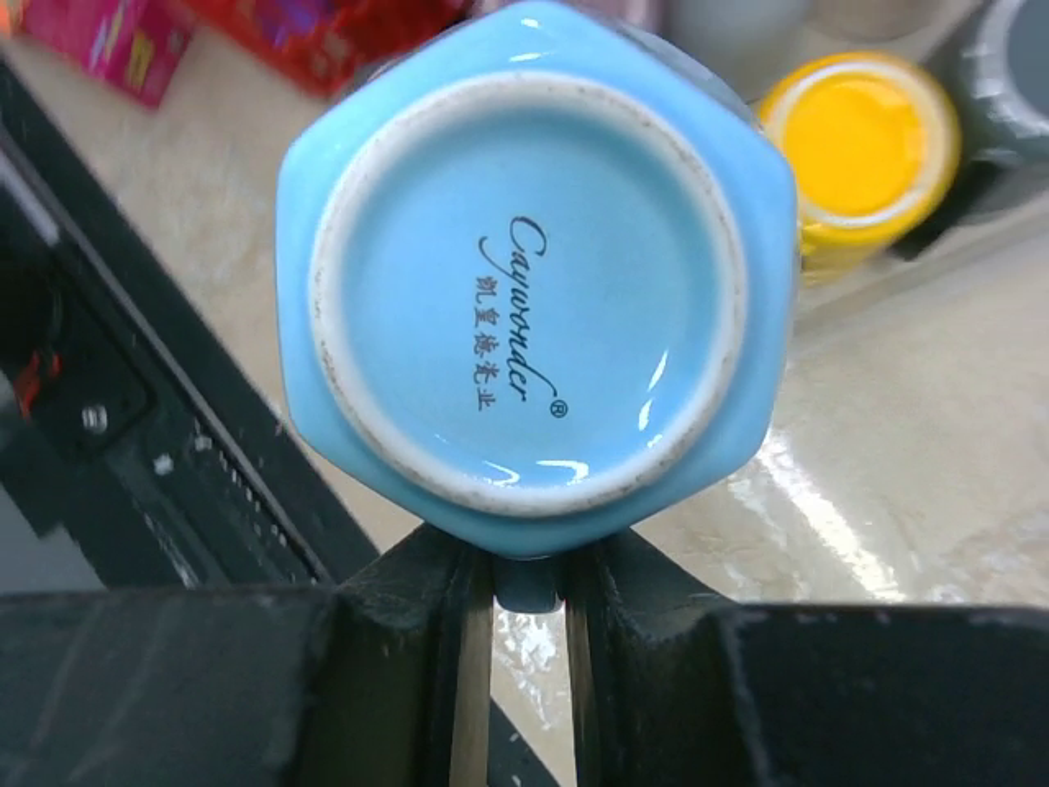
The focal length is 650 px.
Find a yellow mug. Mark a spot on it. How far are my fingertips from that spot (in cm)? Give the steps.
Where the fingertips would meet: pixel (531, 481), depth ~ 14.9 cm
Yellow mug: pixel (864, 127), depth ~ 26.4 cm
Ahead = object depth - fingertip depth = 26.4 - 14.9 = 11.5 cm
Right of the fingertips ~ 13.7 cm
Down from the fingertips ~ -13.2 cm
Distance = sqrt(ahead**2 + right**2 + down**2) = sqrt(11.5**2 + 13.7**2 + (-13.2)**2) = 22.2 cm
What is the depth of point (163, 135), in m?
0.409
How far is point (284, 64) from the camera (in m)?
0.333
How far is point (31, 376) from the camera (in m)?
0.405
